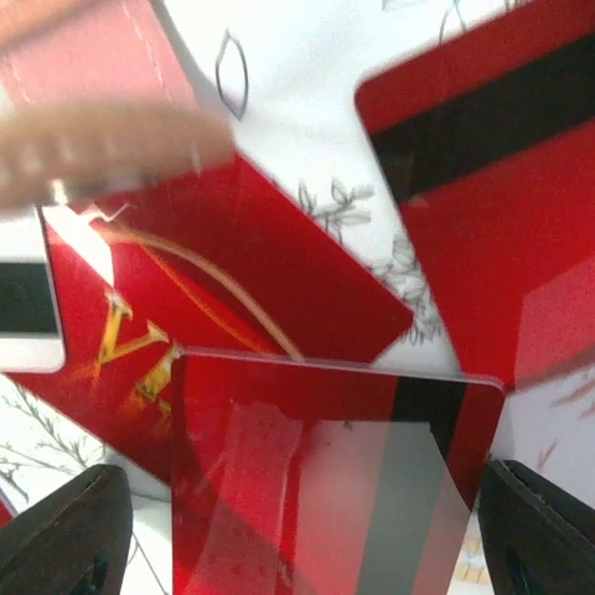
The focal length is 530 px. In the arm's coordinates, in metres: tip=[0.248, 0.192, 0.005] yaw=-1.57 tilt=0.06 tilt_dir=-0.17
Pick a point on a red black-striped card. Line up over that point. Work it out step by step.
Red black-striped card: at (330, 446)
Where the gripper would land: (310, 491)
Error right in the image ~ 0.004 m
Error up in the image ~ 0.011 m
Image right, in the arm's axes = (cos(yaw), sin(yaw)) = (cos(-1.57), sin(-1.57)) = (0.001, -1.000)
Image up, in the arm's axes = (-sin(yaw), cos(yaw)) = (1.000, 0.001)
Move = error right * image right + error up * image up = 0.004 * (0.001, -1.000) + 0.011 * (1.000, 0.001) = (0.011, -0.004) m
New position = tip + move = (0.248, 0.192) + (0.011, -0.004) = (0.259, 0.188) m
Length of the move = sqrt(0.011**2 + (-0.004)**2) = 0.012 m
Lined up to begin with (within 0.02 m)? 0.012 < 0.02, so yes
